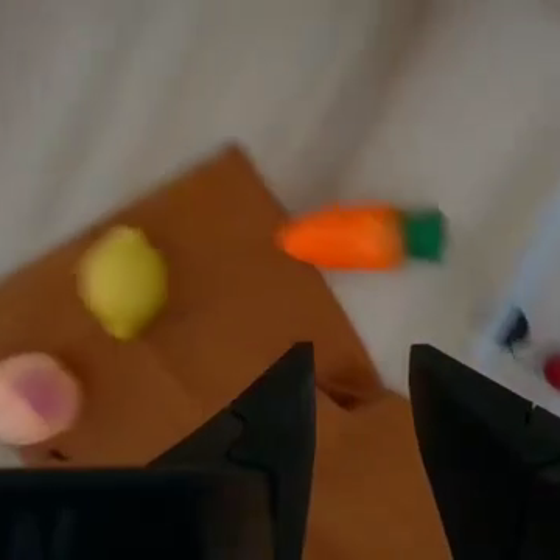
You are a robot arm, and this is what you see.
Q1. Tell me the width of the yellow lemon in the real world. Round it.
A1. 5 cm

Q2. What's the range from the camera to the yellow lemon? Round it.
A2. 27 cm

